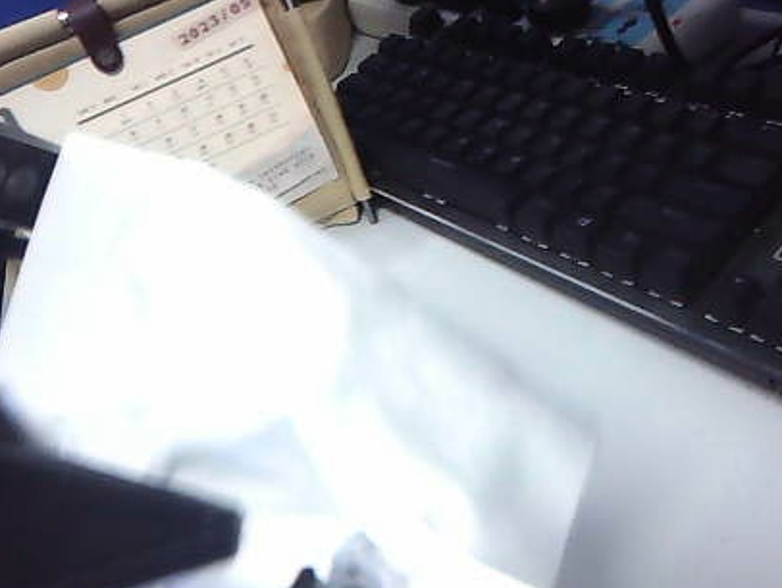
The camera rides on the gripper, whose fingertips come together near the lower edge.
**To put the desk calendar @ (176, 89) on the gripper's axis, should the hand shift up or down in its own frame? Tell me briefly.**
The gripper should go down.

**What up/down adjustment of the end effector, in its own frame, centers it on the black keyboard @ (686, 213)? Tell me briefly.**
You'd move 9.8 cm down.

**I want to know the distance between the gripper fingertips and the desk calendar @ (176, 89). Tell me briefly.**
Approximately 38.5 cm.

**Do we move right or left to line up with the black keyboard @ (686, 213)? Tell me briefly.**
Right, no doubt.

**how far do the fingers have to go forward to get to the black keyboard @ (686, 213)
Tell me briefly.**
Still 25.4 cm.

